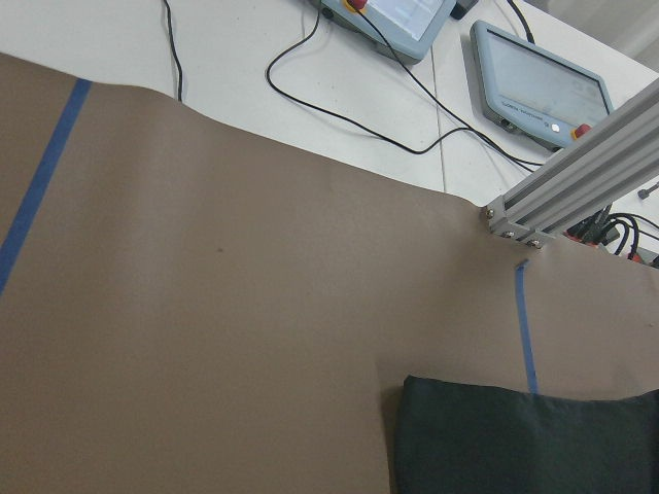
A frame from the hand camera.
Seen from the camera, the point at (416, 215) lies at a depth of 437 millimetres.
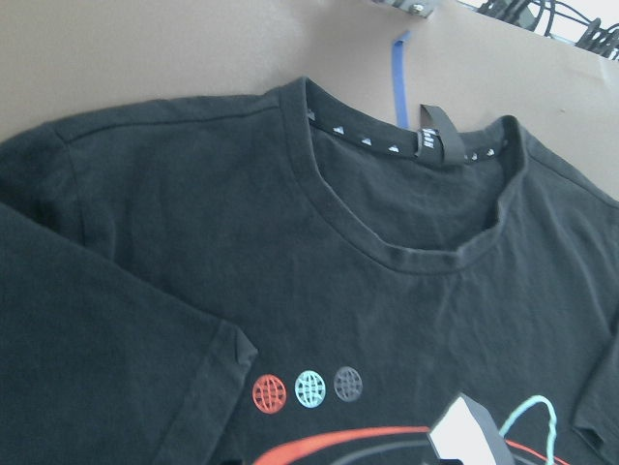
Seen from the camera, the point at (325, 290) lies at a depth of 254 millimetres.
